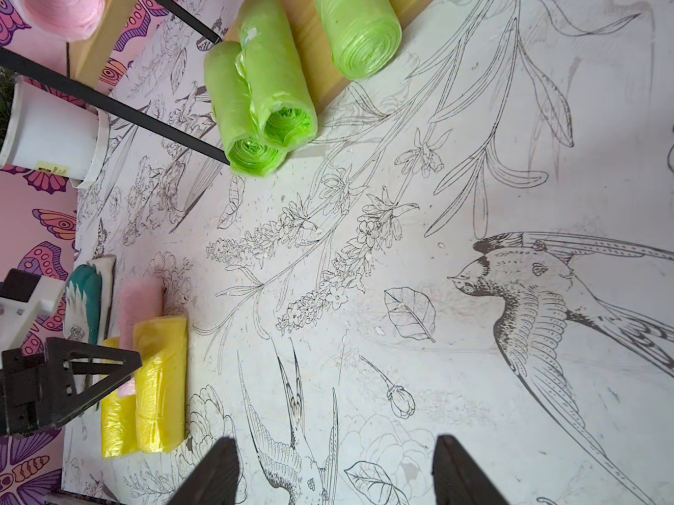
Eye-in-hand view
Q: Tap the lime green roll located at (357, 16) on its left side, camera view. Does the lime green roll located at (357, 16) end up farther or closer, relative to the yellow roll located at (160, 334)?
A: closer
B: farther
A: B
Q: If the camera were rotated 180 degrees about its viewing axis, would the yellow roll located at (160, 334) appear to the right of the gripper?
A: yes
B: no
A: A
Q: Suppose the image is mirrored top-to-bottom; is the lime green roll located at (357, 16) then positioned lower in it than the yellow roll located at (160, 334)?
A: yes
B: no
A: A
